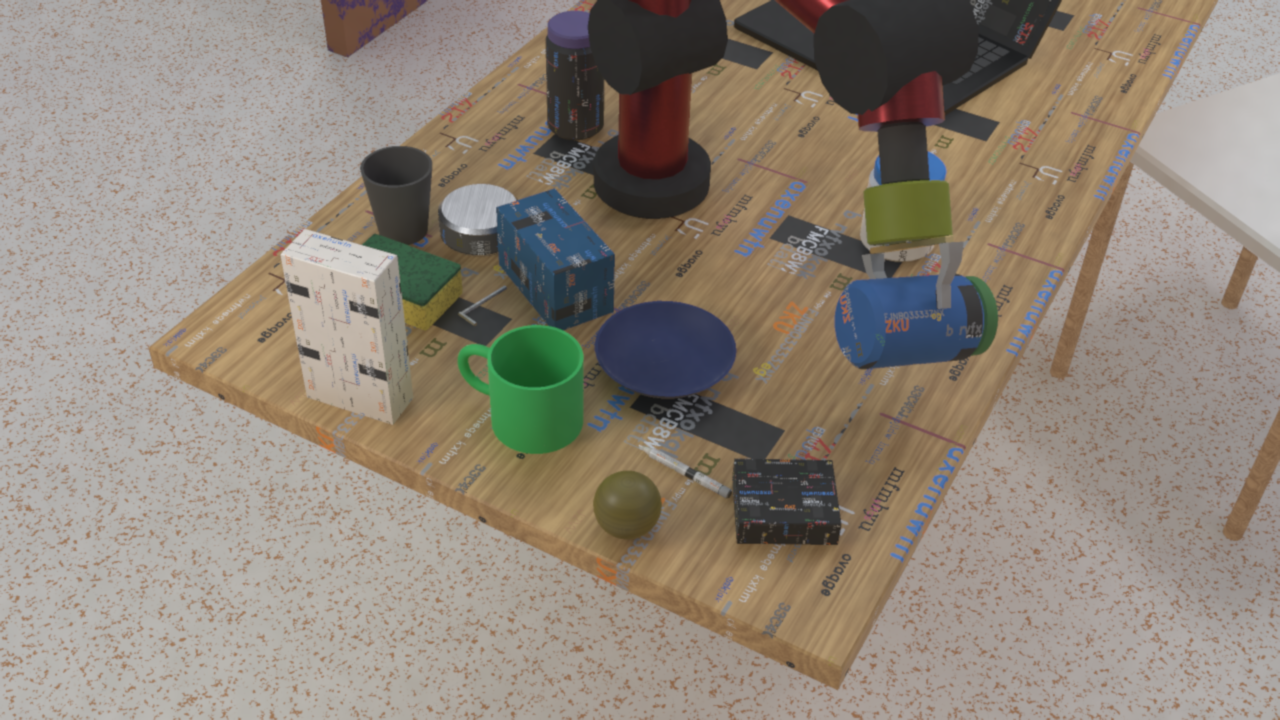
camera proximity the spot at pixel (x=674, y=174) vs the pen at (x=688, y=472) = The pen at (x=688, y=472)
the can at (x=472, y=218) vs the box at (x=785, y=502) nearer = The box
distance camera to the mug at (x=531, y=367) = 1.29 meters
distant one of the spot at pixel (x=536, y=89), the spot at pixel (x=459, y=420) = The spot at pixel (x=536, y=89)
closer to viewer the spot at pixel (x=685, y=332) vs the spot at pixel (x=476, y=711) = The spot at pixel (x=685, y=332)
